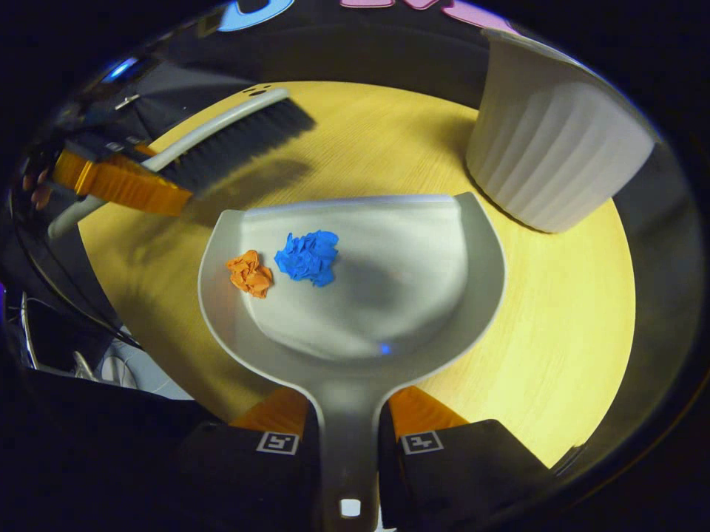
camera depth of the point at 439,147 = 28 cm.
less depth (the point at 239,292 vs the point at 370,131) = The point at 239,292.
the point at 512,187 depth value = 18 cm.
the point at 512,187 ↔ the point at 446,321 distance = 16 cm.
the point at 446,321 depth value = 15 cm.
